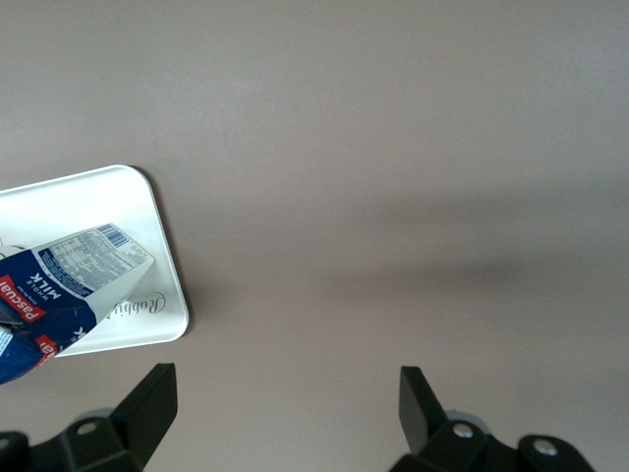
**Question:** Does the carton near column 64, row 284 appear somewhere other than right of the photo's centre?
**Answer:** yes

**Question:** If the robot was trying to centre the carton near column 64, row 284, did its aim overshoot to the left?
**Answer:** no

